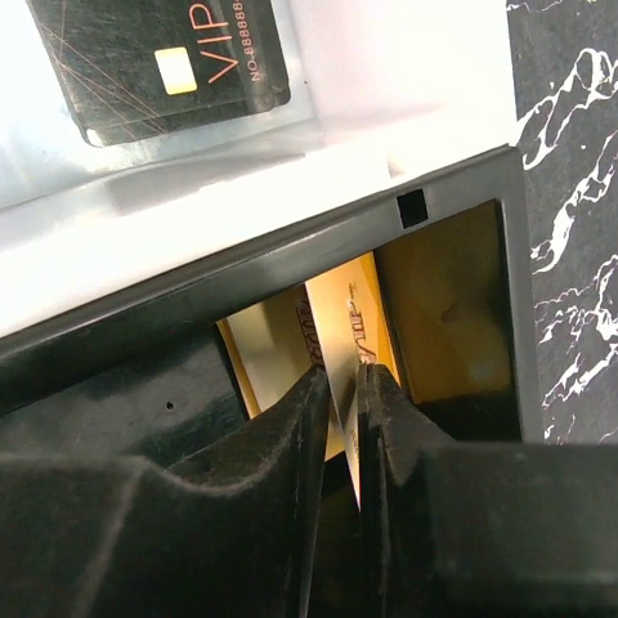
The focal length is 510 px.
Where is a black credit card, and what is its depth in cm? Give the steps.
Position in the image: (164, 58)
Edge pixels: (58, 72), (286, 72)
Span in the image = 286 - 58 = 228 px
Physical span ≈ 6.1 cm
Distance = focal length * physical span / span in the image = 510 * 6.1 / 228 = 13.6 cm
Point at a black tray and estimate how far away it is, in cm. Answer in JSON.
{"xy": [216, 277], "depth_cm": 8.6}
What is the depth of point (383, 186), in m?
0.101
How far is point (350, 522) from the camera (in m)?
0.171
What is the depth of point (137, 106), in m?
0.134
